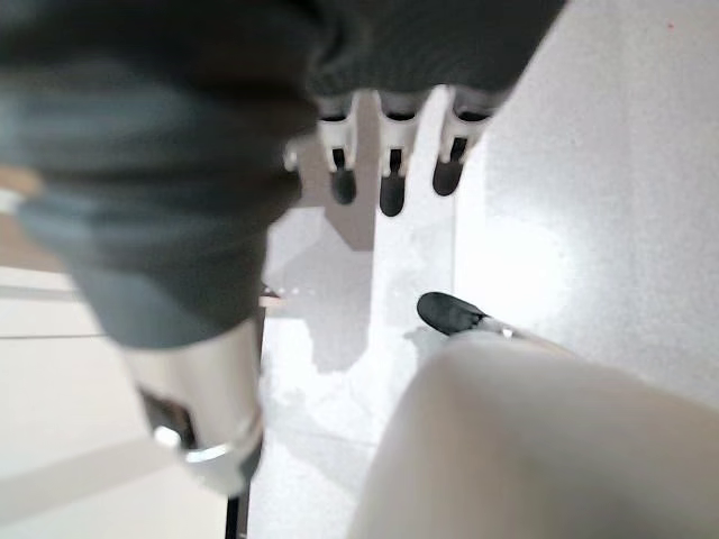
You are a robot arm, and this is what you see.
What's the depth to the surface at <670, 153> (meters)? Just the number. 0.572
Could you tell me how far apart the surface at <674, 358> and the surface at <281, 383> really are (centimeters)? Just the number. 68.8
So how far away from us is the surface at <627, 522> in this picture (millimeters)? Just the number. 113
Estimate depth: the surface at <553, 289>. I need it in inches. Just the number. 23.8
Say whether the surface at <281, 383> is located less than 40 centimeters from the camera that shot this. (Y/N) N
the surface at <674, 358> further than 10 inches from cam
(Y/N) Y
